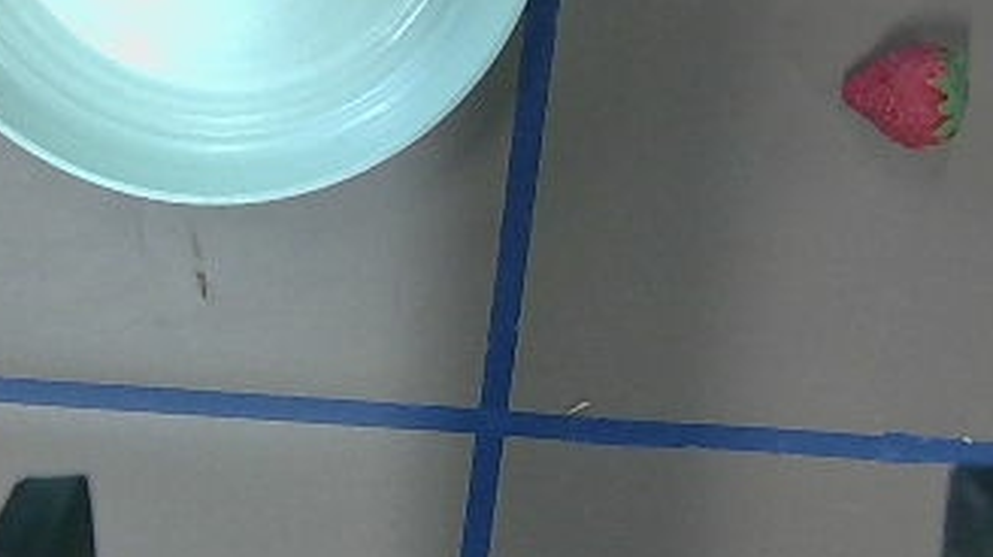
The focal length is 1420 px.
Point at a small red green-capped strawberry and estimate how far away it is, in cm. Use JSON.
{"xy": [912, 92], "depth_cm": 42.6}
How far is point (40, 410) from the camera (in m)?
0.487
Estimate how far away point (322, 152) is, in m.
0.435
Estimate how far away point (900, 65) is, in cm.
43.1
